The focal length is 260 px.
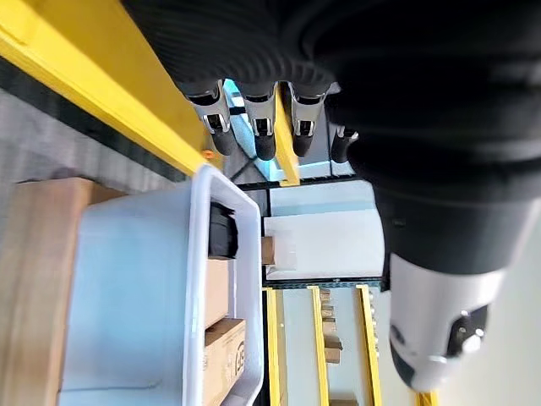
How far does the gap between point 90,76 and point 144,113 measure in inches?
5.48

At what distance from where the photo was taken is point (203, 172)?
426mm

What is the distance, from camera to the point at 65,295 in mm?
459

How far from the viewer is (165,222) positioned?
44.5cm

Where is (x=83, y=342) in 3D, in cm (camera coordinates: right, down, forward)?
(-31.9, 20.5, 43.8)

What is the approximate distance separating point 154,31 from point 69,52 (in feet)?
1.693

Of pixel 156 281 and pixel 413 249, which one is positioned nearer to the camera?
pixel 413 249

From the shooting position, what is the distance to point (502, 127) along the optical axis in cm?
4.7

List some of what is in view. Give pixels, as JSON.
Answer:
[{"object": "box", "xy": [127, 288]}]

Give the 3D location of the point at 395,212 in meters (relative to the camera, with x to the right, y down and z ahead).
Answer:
(0.029, -0.001, 0.064)

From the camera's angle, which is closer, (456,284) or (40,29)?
(456,284)

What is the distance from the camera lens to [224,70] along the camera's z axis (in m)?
0.081

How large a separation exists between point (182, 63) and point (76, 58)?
1.705 feet

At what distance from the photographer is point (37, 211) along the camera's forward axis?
51.4 cm

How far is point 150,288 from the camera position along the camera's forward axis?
424 mm

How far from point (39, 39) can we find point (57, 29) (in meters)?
0.045

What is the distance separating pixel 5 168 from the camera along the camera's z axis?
20.90 inches
